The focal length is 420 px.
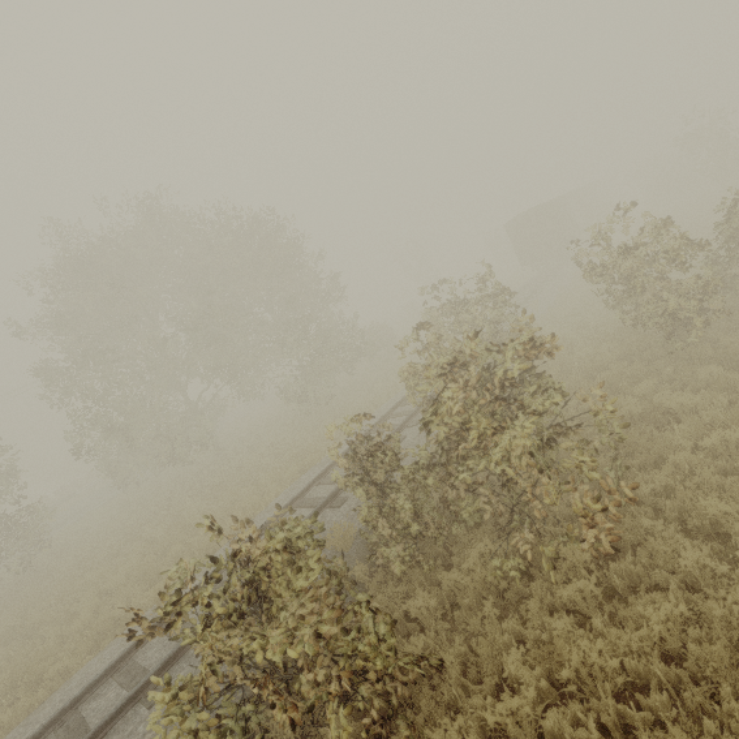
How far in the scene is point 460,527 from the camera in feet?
25.9

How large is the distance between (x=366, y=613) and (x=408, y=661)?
71 centimetres

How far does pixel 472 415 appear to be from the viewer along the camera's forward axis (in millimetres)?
7127

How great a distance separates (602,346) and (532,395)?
25.4ft

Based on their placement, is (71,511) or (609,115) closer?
(71,511)

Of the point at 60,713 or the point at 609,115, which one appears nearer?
the point at 60,713

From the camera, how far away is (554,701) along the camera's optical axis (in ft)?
16.8

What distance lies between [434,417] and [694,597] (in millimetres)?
3752

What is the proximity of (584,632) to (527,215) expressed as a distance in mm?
31656

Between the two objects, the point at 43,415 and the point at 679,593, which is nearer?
the point at 679,593

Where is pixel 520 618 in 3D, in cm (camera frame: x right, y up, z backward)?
(224, -370, -639)

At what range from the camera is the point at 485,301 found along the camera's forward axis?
1328 cm

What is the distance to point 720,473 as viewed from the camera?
6776mm

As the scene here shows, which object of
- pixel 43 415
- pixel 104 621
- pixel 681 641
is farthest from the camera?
pixel 43 415

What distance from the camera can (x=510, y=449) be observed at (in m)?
6.29

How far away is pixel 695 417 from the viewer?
27.4 ft

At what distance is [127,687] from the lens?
7.68 m

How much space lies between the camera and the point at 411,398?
10.4 meters

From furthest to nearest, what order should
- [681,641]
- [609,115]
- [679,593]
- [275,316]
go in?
[609,115]
[275,316]
[679,593]
[681,641]

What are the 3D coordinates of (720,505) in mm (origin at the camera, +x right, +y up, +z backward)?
(4831, -1864, -5945)

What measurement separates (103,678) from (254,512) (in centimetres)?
574
